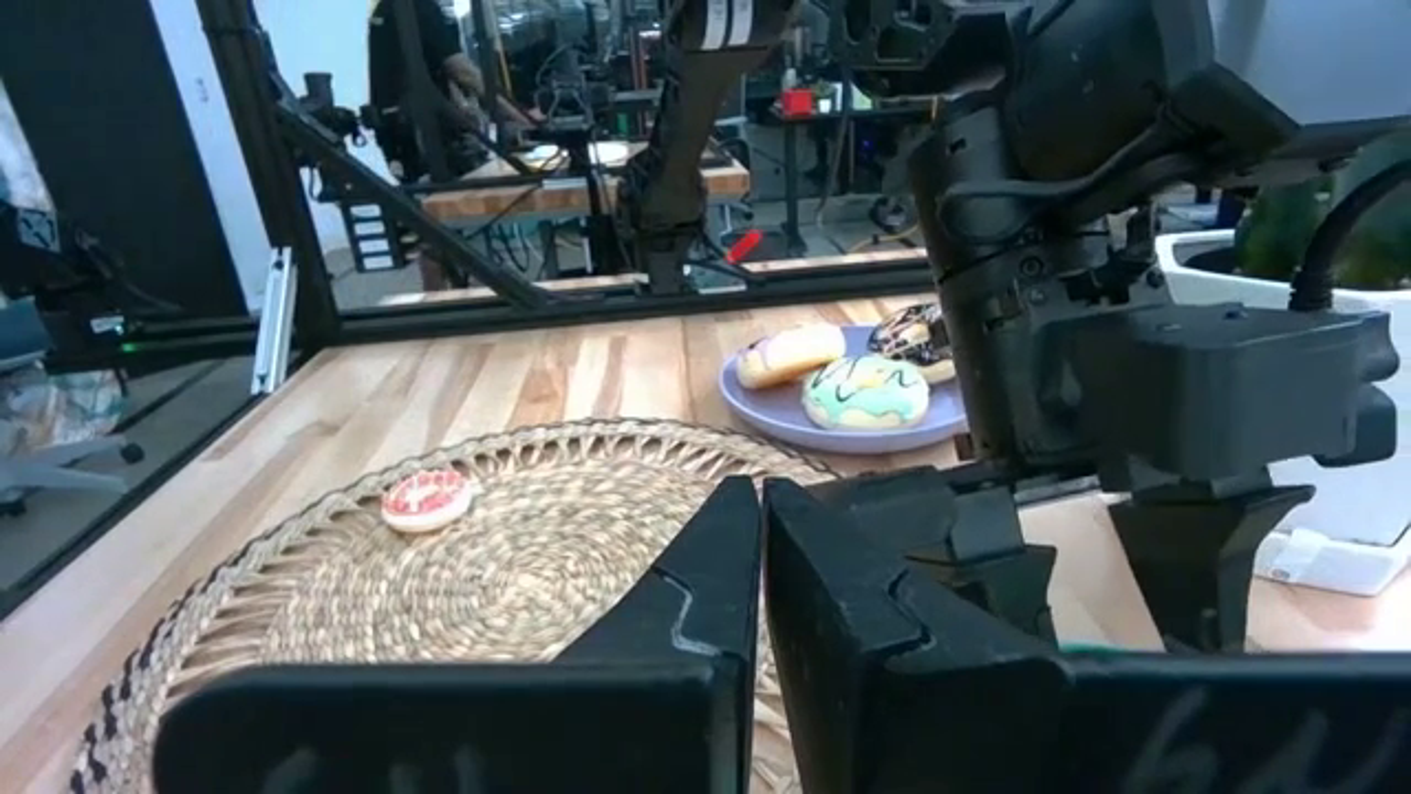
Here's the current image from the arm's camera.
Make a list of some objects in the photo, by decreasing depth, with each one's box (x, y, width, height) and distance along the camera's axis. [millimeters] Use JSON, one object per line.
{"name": "donut", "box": [736, 324, 111, 66], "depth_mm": 521}
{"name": "purple plate", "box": [719, 326, 247, 128], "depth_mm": 501}
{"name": "donut", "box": [803, 355, 127, 75], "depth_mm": 470}
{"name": "round woven placemat", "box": [71, 419, 765, 373], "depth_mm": 408}
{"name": "donut", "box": [381, 470, 97, 64], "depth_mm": 405}
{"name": "green plant", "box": [1235, 130, 176, 159], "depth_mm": 314}

